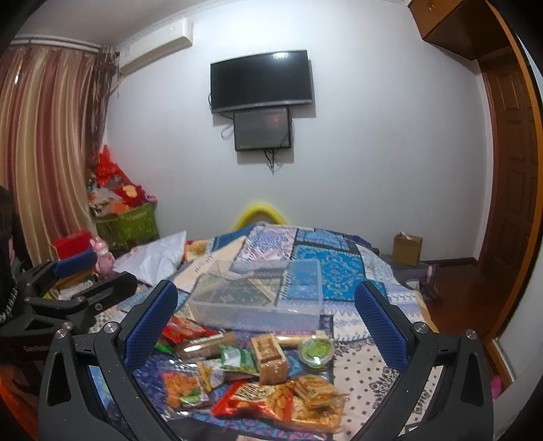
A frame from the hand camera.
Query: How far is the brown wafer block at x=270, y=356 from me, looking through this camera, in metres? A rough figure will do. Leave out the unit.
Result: 0.25
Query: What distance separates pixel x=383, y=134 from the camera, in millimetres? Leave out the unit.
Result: 1227
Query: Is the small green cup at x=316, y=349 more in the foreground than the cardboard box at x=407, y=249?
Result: yes
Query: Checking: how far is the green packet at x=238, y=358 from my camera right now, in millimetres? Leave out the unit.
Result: 267
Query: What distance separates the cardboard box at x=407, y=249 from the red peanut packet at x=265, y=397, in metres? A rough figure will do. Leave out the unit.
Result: 1.34
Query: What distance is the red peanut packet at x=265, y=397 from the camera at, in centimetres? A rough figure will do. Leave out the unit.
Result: 20
